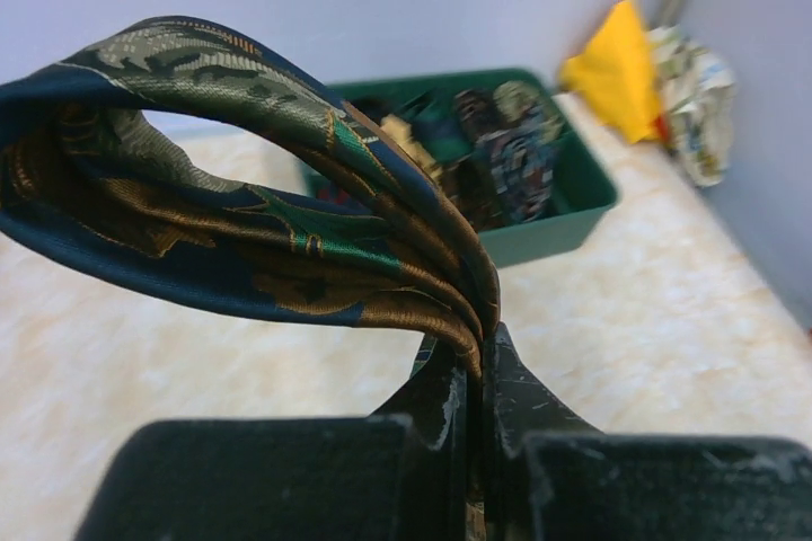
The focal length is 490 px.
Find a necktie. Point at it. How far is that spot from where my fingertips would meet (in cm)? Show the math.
Where the fingertips would meet: pixel (476, 334), depth ≈ 14.9 cm
Necktie: pixel (245, 250), depth ≈ 9.3 cm
Forward = object depth − fingertip depth = 9.3 − 14.9 = -5.6 cm
Right of the fingertips ≈ -4.4 cm
Down from the fingertips ≈ -2.3 cm
Distance = √(forward² + right² + down²) = √((-5.6)² + (-4.4)² + (-2.3)²) = 7.5 cm
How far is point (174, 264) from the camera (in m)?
0.09
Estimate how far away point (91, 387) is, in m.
0.39
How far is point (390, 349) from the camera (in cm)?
45.5
